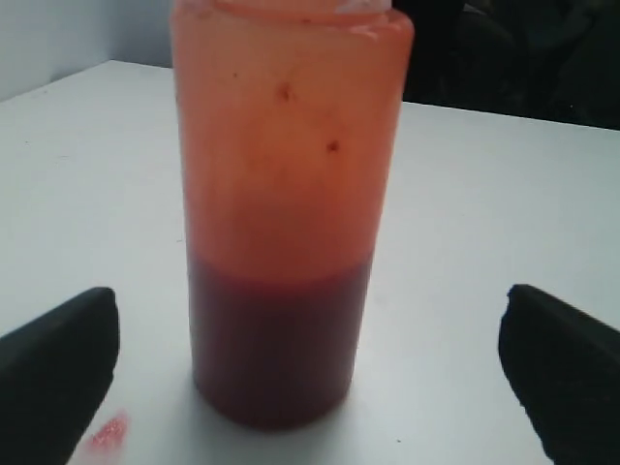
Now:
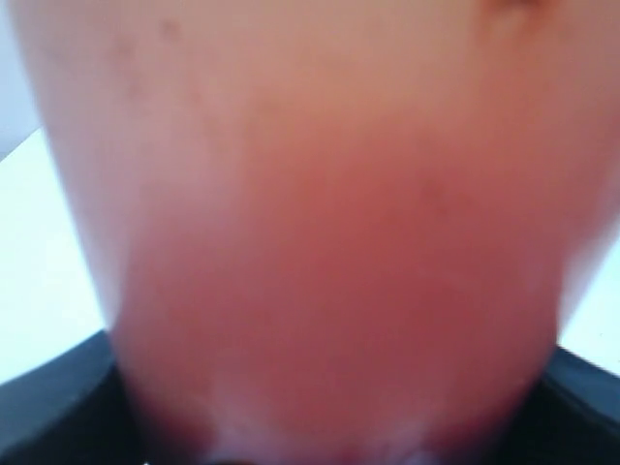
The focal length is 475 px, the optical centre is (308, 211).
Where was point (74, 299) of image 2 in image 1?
out of view
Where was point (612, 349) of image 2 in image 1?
out of view
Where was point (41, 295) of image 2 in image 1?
out of view
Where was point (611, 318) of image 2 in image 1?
out of view
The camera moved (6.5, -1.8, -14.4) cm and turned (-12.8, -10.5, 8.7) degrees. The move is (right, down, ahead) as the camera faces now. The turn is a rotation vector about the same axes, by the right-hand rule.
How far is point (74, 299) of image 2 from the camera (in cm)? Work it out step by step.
Same point in image 1: out of view, so can't triangulate
Estimated depth ≈ 36.2 cm
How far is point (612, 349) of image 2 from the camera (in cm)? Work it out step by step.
Same point in image 1: out of view, so can't triangulate
Estimated depth ≈ 27.3 cm
